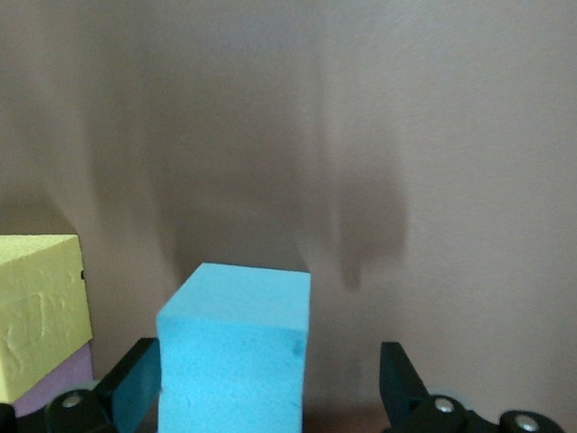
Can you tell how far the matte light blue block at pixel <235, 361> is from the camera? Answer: 0.142 meters
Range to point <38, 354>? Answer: 0.179 meters
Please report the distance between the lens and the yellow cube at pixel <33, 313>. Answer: 0.176 meters
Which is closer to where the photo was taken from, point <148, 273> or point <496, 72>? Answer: Point <496, 72>
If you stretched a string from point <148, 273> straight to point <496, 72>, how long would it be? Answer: 0.200 meters
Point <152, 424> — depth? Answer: 0.227 meters
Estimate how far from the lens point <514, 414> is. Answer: 0.099 meters
